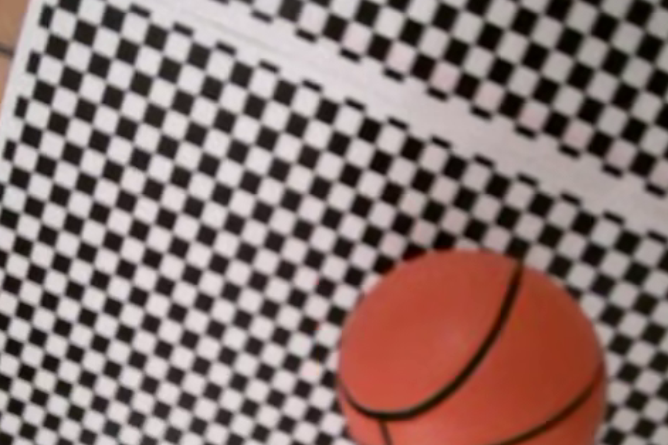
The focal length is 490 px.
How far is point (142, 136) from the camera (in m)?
0.146
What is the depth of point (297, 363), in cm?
15.8
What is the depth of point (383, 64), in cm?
13.7
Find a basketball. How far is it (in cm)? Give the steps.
Location: (471, 372)
Edge pixels: (338, 380), (604, 380)
Apparent size = 604 − 338 = 266 px
True size ≈ 5.5 cm
Distance from the camera = focal length × true size ÷ apparent size = 490 × 5.5 ÷ 266 = 10.1 cm
